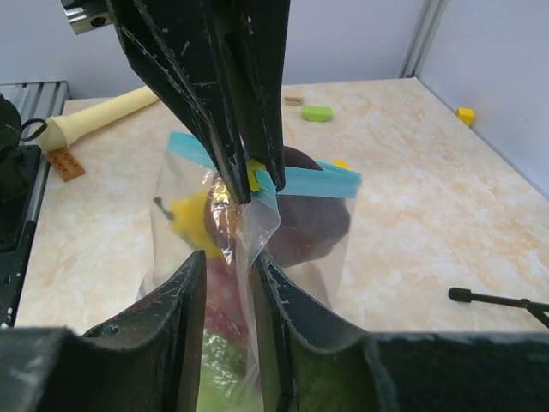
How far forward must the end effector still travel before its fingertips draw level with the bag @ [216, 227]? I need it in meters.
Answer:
0.014 m
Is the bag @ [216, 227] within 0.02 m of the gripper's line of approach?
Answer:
yes
